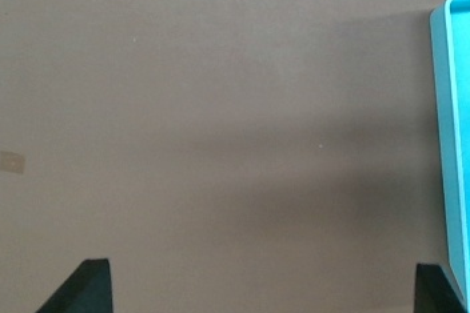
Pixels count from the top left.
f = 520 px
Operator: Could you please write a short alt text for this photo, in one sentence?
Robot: A wrist camera's view of a mostly bare, brownish-grey surface, with a blue object at the edge and two dark gripper fingers.
Operator: if the hand moves 20 cm straight ahead, does it still fall short of the turquoise bin at 446,153
Robot: Yes
Operator: left or right of the gripper, the turquoise bin at 446,153?
Robot: Right
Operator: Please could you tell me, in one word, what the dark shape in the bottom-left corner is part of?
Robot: Gripper
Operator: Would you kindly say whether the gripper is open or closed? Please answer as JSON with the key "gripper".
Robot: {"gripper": "open"}
